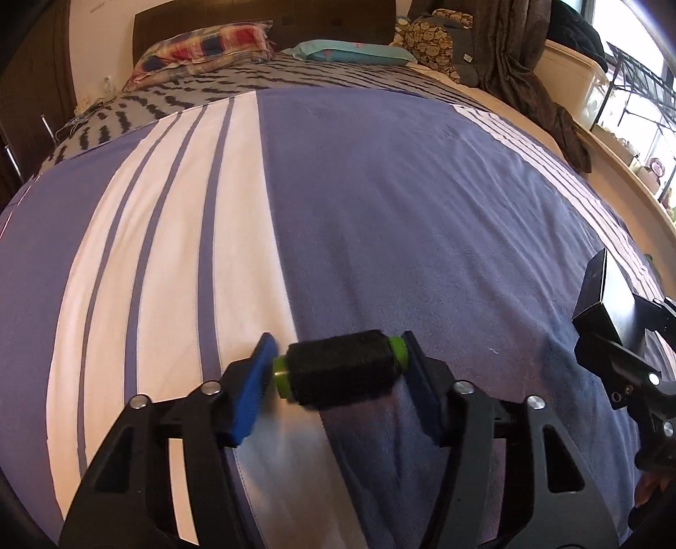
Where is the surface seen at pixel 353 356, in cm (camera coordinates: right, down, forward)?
(0.6, 3.2, 9.6)

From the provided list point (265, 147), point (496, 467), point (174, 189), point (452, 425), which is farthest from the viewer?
point (265, 147)

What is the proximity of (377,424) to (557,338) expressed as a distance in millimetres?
141

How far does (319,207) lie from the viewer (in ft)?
0.612

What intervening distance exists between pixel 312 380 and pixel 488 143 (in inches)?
18.38

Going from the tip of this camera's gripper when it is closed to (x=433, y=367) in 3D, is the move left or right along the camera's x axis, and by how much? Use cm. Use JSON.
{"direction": "right", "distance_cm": 3.5}

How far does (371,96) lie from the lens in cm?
41.8

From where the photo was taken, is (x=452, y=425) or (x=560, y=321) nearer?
(x=452, y=425)

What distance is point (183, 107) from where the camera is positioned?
1.343ft

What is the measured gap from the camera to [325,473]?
8.5 centimetres

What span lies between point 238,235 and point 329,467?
0.478 feet

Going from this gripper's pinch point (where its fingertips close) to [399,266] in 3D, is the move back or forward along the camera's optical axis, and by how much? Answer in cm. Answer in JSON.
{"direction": "forward", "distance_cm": 2.7}

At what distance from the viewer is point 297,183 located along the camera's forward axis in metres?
0.203

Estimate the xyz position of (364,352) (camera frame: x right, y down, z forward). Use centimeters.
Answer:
(1.0, 3.1, 9.8)

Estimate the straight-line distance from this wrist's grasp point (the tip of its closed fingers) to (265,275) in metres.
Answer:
0.055

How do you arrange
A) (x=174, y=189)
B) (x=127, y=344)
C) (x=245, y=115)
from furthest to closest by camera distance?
(x=245, y=115) → (x=174, y=189) → (x=127, y=344)

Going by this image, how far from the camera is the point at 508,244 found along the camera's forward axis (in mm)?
187

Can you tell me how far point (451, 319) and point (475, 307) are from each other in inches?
0.85

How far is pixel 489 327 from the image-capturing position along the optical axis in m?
0.134

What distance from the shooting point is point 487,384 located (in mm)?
112

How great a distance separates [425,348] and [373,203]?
0.385ft

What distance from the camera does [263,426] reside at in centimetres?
9.5

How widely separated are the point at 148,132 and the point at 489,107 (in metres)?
0.988

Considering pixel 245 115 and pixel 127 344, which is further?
pixel 245 115

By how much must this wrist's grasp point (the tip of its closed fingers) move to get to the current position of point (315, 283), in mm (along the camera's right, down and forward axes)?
(-13, -29, 15)

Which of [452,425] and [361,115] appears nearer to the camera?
[452,425]

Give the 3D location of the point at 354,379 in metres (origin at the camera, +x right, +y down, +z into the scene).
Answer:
(0.006, 0.041, 0.094)
